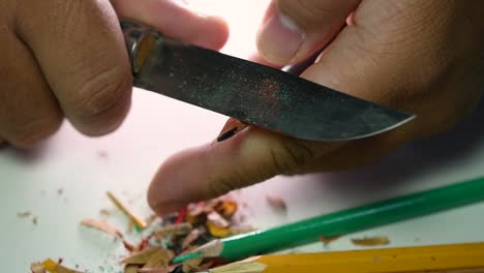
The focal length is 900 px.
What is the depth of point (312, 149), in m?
0.309
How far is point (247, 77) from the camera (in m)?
0.301
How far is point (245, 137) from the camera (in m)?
0.312
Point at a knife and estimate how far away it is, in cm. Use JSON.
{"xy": [251, 91], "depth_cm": 29.9}
